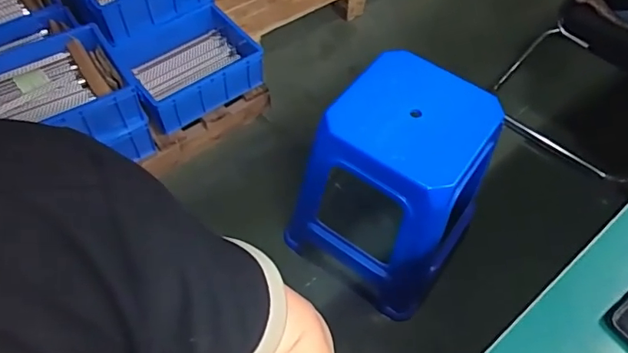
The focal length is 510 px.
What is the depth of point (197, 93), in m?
1.394
